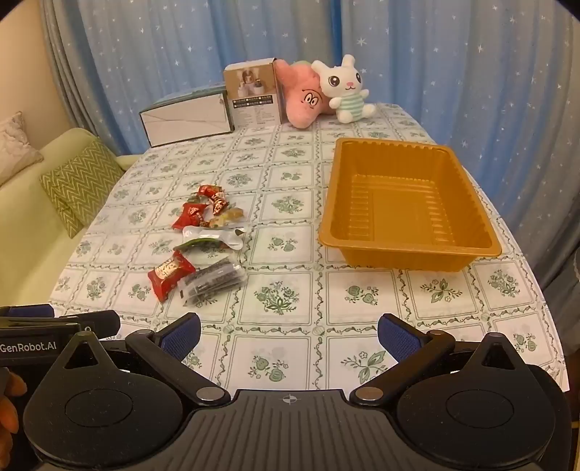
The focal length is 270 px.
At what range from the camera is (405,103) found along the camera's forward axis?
0.795 meters

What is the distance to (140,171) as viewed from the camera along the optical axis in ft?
2.044

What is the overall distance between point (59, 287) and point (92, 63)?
135.2 centimetres

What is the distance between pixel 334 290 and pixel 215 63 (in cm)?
101.7

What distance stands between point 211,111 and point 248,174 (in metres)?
0.293

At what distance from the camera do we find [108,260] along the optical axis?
0.408 metres

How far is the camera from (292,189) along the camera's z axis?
471mm

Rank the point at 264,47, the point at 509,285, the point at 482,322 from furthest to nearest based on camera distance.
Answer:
1. the point at 264,47
2. the point at 509,285
3. the point at 482,322

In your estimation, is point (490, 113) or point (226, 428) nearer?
point (226, 428)

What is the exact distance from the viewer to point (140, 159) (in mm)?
683

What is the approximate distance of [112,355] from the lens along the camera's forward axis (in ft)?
0.231

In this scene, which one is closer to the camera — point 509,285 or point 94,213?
point 509,285

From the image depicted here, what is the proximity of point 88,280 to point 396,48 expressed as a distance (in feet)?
3.387

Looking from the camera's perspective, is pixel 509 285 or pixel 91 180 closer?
pixel 509 285

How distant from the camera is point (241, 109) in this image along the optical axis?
0.673m

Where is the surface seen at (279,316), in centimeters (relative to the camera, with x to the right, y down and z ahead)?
(-1.0, 7.5, 30.5)

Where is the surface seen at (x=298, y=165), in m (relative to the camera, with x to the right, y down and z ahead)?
(0.020, -0.171, 0.525)

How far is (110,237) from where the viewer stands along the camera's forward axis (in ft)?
1.485

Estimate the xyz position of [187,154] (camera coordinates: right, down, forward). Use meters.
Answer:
(-0.263, -0.253, 0.644)

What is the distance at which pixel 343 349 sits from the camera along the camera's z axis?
0.268 metres

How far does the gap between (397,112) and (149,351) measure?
2.851 ft

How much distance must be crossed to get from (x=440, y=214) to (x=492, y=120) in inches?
27.23

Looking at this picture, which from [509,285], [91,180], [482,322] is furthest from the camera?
[91,180]
